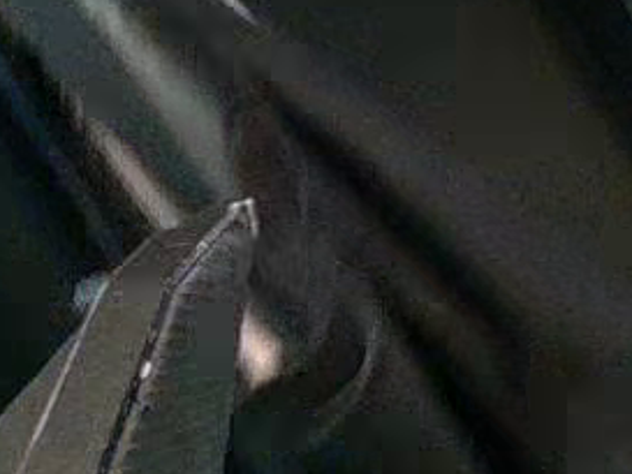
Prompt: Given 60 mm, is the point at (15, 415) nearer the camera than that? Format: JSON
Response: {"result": false}

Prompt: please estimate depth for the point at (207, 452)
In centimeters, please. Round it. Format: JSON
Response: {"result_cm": 10}

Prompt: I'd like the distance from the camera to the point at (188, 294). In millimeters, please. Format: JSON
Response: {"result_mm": 93}

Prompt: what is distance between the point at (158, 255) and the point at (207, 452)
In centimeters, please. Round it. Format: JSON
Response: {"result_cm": 2}

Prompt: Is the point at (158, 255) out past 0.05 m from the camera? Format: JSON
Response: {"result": true}

